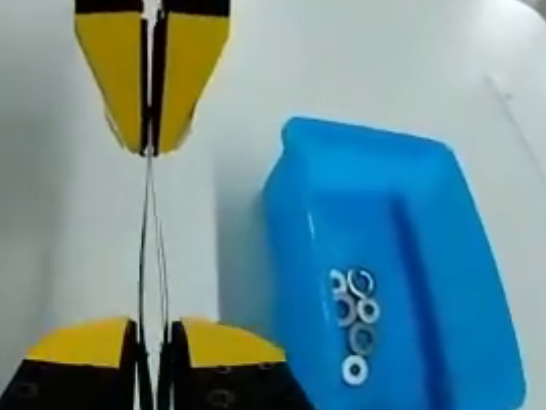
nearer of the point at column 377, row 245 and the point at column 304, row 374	The point at column 304, row 374
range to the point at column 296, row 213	20.4 cm
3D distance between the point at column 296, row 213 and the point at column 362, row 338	8.2 cm
